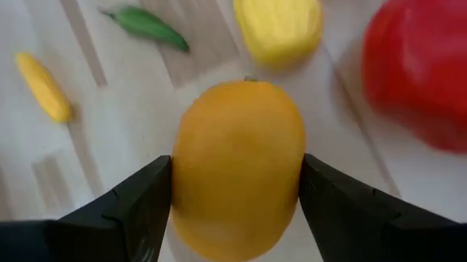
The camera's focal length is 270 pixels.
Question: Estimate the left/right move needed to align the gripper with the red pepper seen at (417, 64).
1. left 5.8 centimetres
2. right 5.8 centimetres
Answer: 2. right 5.8 centimetres

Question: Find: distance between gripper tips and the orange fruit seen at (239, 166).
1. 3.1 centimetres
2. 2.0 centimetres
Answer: 2. 2.0 centimetres

